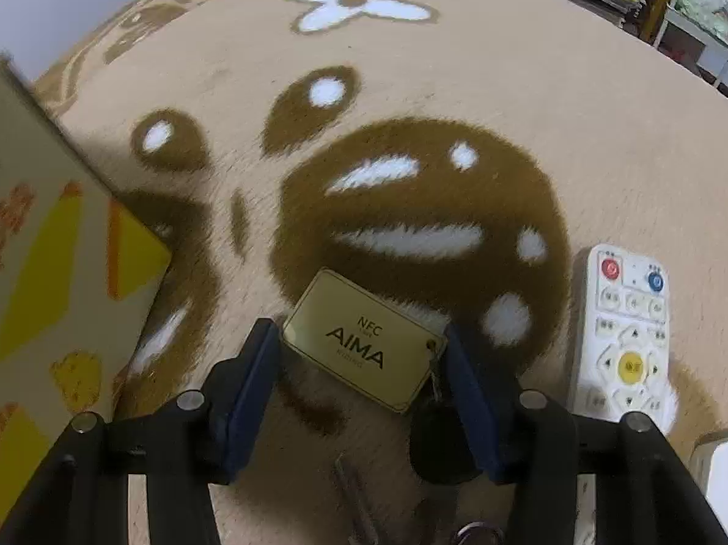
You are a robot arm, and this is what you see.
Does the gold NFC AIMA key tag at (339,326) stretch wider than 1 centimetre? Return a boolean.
true
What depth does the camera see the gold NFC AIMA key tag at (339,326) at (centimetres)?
It's roughly 11.9 centimetres from the lens.
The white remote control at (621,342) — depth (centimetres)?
9.7 centimetres, roughly.
